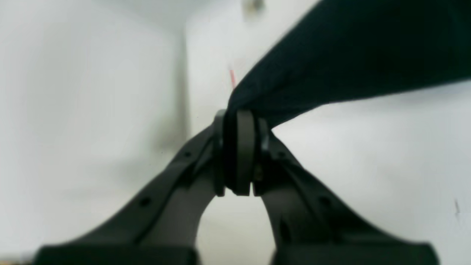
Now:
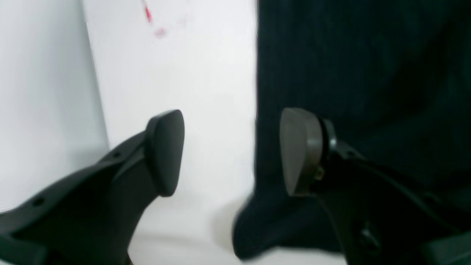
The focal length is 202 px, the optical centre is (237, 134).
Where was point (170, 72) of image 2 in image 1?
hidden
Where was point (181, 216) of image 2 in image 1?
out of view
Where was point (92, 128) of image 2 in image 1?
hidden
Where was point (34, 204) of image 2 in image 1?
on the gripper
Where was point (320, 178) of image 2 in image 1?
on the gripper
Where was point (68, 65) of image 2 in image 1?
[166, 132]
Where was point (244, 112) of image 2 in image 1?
hidden
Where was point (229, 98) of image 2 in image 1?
hidden
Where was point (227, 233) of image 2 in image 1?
out of view
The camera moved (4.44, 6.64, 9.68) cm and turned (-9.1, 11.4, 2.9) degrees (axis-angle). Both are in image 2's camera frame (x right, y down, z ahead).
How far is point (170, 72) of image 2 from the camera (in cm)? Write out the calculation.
Same point in image 1: hidden, so can't triangulate
Depth ≈ 33.1 cm
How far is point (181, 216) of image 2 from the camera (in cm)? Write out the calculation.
Same point in image 1: out of view, so can't triangulate
Depth ≈ 33.1 cm
